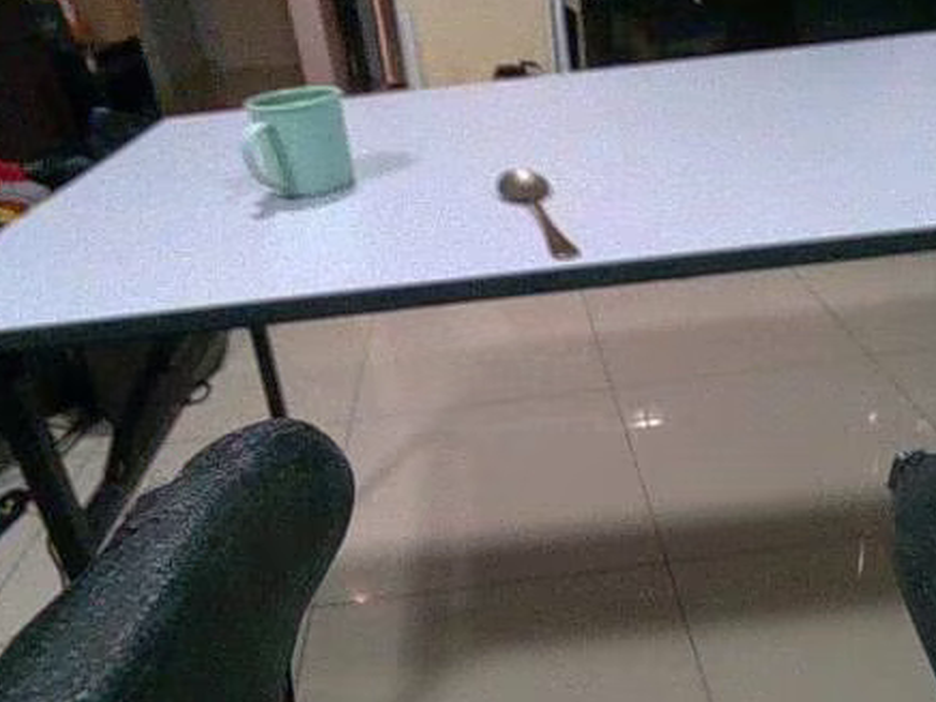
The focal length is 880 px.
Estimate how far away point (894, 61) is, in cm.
90.3
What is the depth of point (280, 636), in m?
0.082
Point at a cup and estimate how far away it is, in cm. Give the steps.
Position in the image: (299, 157)
Endpoints: (244, 151), (343, 135)
Span in the image = sqrt((343 - 244)^2 + (151 - 135)^2) = 100 px
Physical span: about 7.7 cm
Depth = focal length * physical span / span in the image = 880 * 7.7 / 100 = 67.8 cm
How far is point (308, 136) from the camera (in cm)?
67.2
